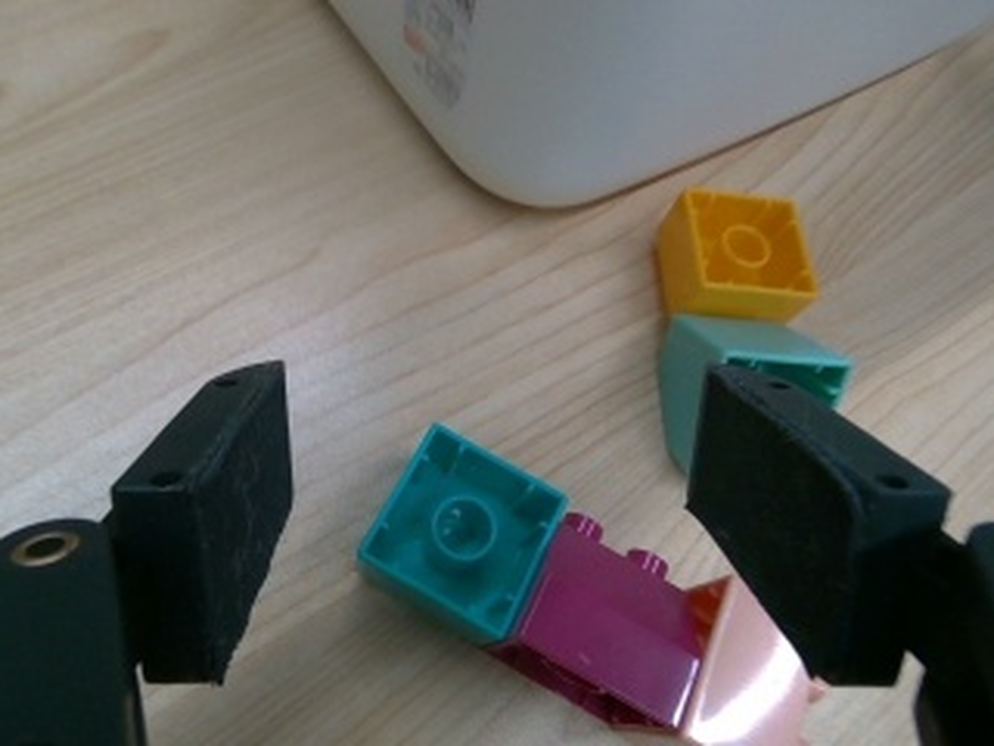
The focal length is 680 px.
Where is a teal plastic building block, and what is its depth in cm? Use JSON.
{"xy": [467, 520], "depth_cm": 13.0}
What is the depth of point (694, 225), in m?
0.17
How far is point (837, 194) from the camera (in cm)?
21.9
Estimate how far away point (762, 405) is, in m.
0.09
